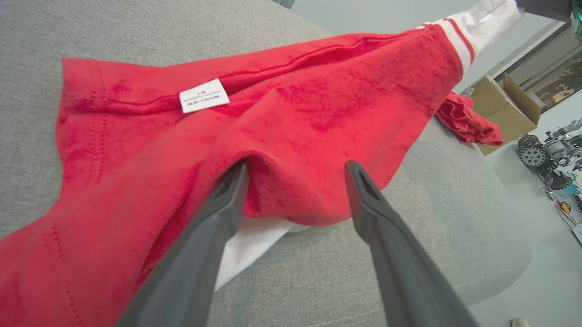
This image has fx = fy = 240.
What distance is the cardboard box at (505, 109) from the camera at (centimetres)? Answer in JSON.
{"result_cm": 98.4}
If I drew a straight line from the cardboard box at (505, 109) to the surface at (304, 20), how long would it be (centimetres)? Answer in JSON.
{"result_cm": 106.9}
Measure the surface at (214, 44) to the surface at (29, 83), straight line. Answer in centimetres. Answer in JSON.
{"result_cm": 14.5}
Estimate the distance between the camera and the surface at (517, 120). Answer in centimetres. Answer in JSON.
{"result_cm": 102.2}
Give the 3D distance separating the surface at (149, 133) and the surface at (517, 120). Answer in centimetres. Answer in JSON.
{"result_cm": 140.2}
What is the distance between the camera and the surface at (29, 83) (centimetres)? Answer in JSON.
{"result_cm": 13.0}
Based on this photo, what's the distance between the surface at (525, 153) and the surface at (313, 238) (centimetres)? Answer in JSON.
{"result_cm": 293.1}
